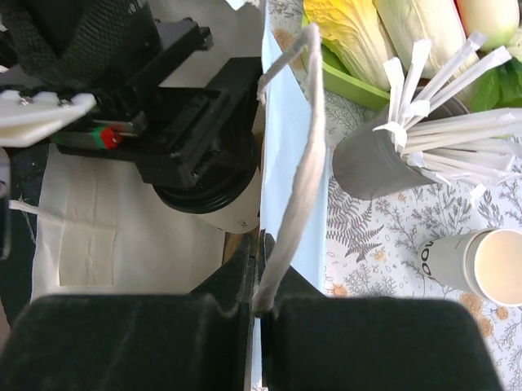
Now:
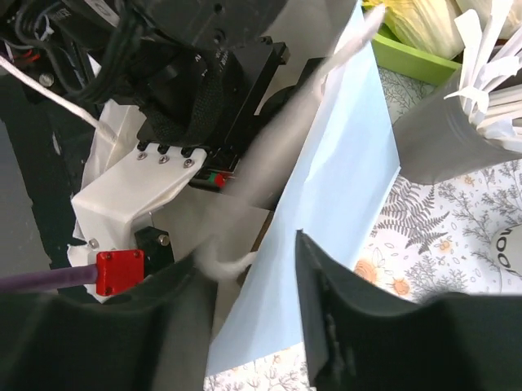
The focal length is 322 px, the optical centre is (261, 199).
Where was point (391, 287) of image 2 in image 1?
[331, 292]
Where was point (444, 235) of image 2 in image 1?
[378, 246]
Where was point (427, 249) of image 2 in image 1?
[364, 258]
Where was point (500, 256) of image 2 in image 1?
[423, 265]
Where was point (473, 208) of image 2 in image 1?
[404, 222]
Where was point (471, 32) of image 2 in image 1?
[395, 76]
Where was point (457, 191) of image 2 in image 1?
[391, 207]
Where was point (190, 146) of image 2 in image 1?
moved
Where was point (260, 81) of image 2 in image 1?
moved
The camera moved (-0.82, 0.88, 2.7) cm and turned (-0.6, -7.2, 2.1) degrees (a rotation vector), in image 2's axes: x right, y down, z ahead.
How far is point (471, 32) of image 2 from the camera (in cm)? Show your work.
Match in image 1: (395, 76)
Lens distortion: small
Without the rotation = (395, 76) rotated by (0.6, 7.2, -2.1) degrees = (441, 58)
Shift in x = 441 - 471 = -30 px
Pixels from centre = 441 - 261 = 180 px
Depth = (focal length * move right - pixels from centre * move ahead) / shift = (322 * (-0.82) - 180 * 2.7) / (-30) = (-264.04 - 486) / (-30) = -750.04 / (-30) = 25.0 cm
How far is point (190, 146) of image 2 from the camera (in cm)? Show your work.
Match in image 1: it moved, so can't triangulate
Depth ≈ 16.9 cm
